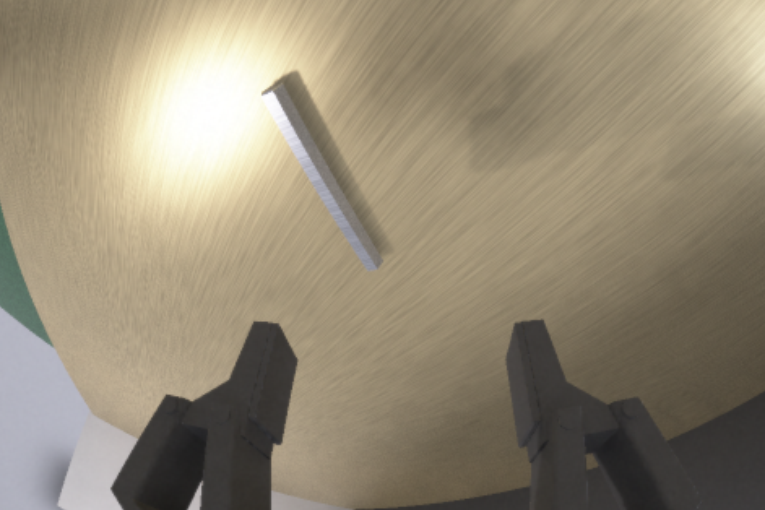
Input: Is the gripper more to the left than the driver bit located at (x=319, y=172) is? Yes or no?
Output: No
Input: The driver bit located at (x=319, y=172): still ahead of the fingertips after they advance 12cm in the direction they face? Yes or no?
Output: No
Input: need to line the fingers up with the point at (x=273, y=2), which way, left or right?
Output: Should be left.
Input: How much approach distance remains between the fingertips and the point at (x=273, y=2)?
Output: I'd say 6.1cm.
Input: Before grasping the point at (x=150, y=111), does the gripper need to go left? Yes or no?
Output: Yes
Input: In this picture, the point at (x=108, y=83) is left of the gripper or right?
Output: Left, as far as I can tell.
